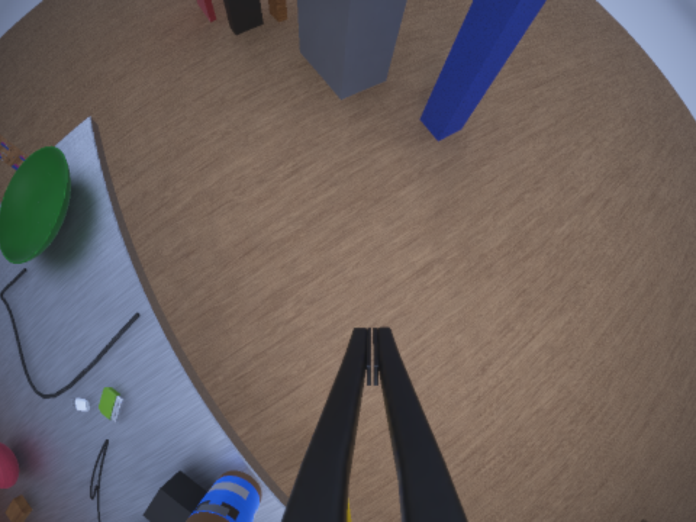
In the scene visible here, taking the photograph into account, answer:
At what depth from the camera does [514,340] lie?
4.167 feet

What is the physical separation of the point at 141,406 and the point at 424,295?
1.13 m

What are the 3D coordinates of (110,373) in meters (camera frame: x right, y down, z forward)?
(-0.288, 0.133, 0.309)

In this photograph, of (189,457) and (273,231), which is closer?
(189,457)

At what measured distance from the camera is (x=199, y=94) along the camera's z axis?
1437 millimetres

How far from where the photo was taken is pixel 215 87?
1.45 metres

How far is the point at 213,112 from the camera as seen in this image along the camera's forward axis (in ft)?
4.65

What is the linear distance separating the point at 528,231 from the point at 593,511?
1.67 meters

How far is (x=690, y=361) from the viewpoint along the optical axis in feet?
4.21

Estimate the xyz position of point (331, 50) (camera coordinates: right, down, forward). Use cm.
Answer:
(-8.9, -91.3, 122.4)

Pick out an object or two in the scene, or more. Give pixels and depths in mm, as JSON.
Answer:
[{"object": "block", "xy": [176, 499], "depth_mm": 240}, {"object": "bowl", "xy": [34, 205], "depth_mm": 338}, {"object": "plug", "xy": [110, 403], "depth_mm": 291}]

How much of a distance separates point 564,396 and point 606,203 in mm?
1115

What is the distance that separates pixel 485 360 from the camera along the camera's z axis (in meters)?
1.25

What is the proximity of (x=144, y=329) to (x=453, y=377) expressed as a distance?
1186mm

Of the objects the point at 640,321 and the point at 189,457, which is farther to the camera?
the point at 640,321

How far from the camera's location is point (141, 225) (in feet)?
4.21

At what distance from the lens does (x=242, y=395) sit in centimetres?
117.1

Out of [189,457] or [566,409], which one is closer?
[189,457]
